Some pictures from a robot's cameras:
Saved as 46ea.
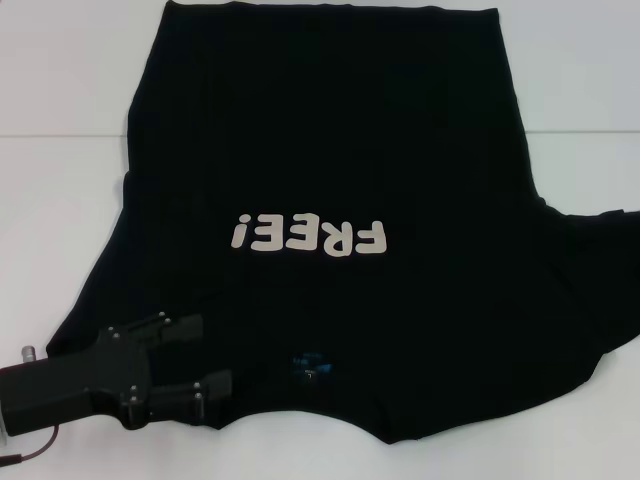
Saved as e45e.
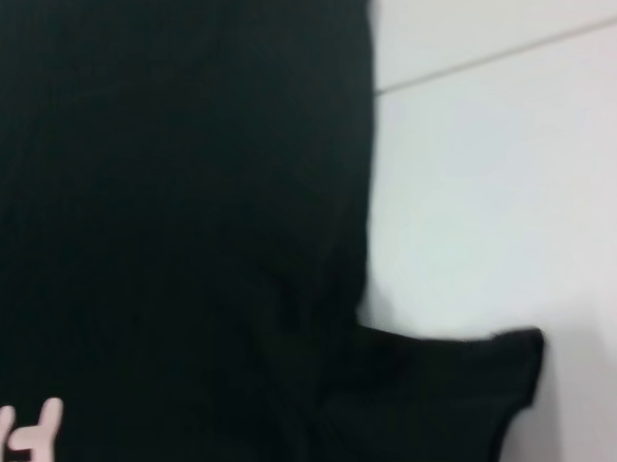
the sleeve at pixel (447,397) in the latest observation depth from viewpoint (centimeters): 27
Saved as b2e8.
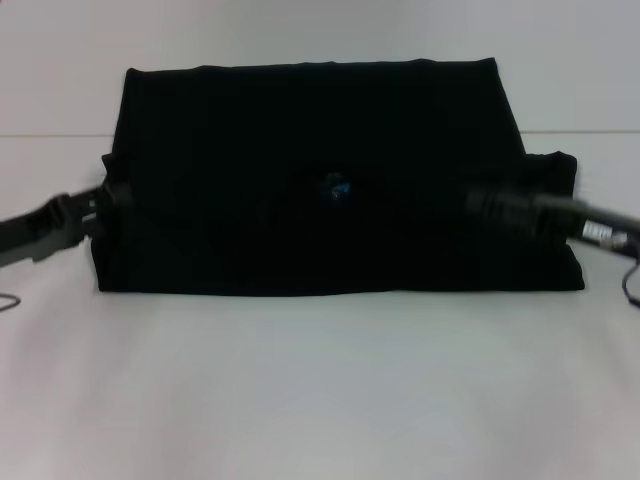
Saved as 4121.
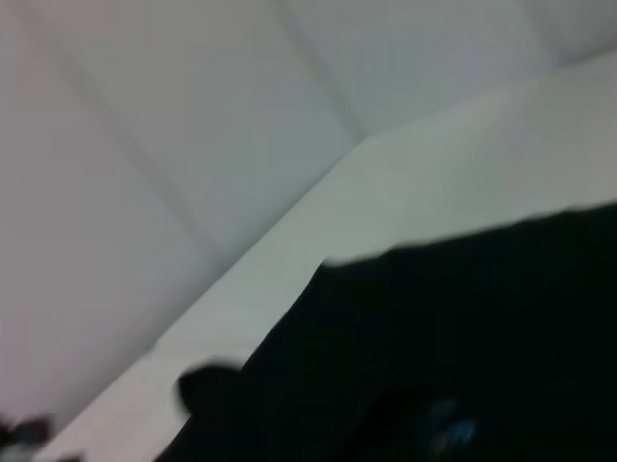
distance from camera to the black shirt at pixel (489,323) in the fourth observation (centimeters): 48
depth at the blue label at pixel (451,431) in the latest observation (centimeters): 40
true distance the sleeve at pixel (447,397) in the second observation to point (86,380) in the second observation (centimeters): 21
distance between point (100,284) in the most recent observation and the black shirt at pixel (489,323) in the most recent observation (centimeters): 59
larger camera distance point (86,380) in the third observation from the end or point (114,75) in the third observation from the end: point (114,75) in the third observation from the end
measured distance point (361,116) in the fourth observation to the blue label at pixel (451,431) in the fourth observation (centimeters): 85
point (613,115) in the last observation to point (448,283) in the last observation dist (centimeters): 29
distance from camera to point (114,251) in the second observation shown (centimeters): 40
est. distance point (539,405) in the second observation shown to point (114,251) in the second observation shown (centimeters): 27
